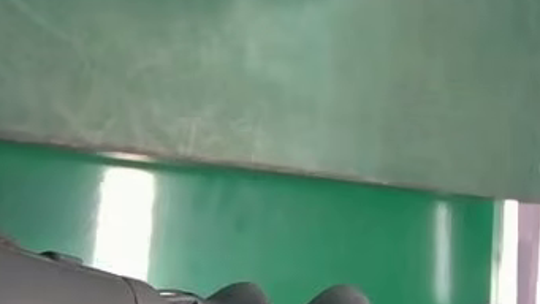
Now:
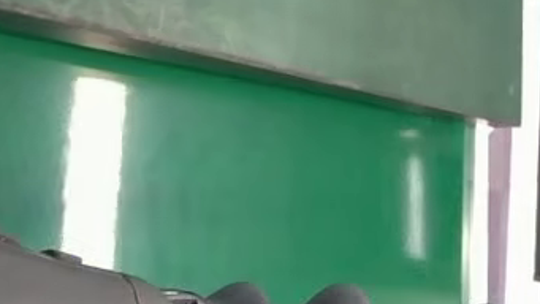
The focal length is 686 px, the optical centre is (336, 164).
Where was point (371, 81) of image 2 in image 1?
[400, 173]
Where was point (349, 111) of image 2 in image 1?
[377, 196]
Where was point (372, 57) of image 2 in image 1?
[402, 149]
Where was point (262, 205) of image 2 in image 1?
[288, 298]
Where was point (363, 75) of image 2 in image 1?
[392, 167]
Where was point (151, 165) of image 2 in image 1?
[179, 268]
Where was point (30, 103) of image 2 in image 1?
[63, 218]
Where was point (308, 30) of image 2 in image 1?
[338, 129]
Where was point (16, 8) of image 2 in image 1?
[52, 140]
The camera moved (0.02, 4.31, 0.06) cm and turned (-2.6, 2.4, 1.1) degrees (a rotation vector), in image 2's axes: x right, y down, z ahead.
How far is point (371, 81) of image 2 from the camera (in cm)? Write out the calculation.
Same point in image 1: (400, 173)
Lens distortion: small
With the camera's turn undone = (400, 173) rotated by (2.6, -2.4, -1.1) degrees = (371, 141)
Parallax in y = 141 - 81 = 60 px
Pixels from centre = 141 - 164 = -23 px
Depth = (focal length * move down - pixels from centre * move ahead) / parallax = (686 * 4.31 - (-23) * 0.06) / 60 = (2956.66 - (-1.38)) / 60 = 2958.04 / 60 = 49.3 cm
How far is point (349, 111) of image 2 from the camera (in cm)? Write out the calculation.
Same point in image 1: (377, 196)
Lens distortion: small
With the camera's turn undone = (377, 196) rotated by (2.6, -2.4, -1.1) degrees = (348, 164)
Parallax in y = 164 - 111 = 53 px
Pixels from centre = 164 - 164 = 0 px
Depth = (focal length * move down - pixels from centre * move ahead) / parallax = (686 * 4.31 - 0 * 0.06) / 53 = (2956.66 - 0) / 53 = 2956.66 / 53 = 55.8 cm
